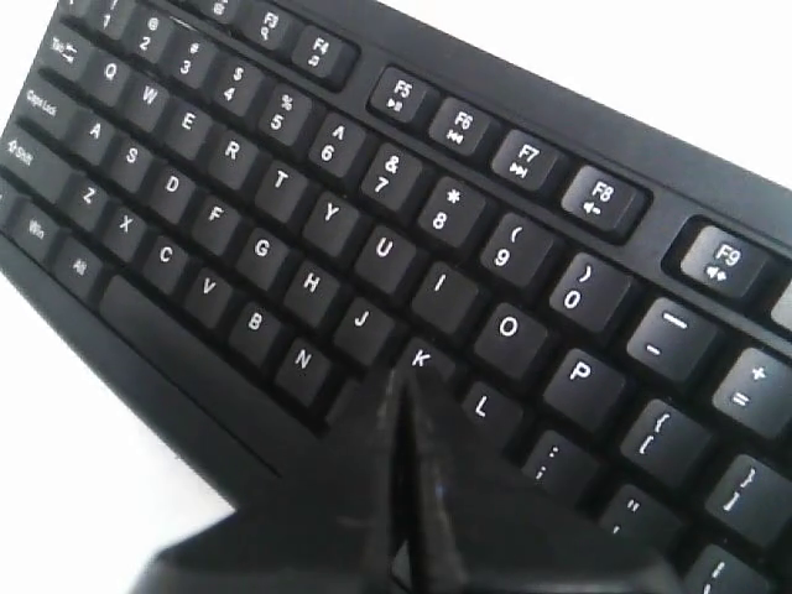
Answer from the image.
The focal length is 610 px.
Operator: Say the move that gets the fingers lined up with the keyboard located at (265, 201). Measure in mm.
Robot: Go 38 mm left and 32 mm up.
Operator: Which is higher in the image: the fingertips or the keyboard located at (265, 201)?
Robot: In the image, the keyboard located at (265, 201) appears higher than the fingertips.
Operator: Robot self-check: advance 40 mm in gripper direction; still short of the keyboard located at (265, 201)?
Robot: yep
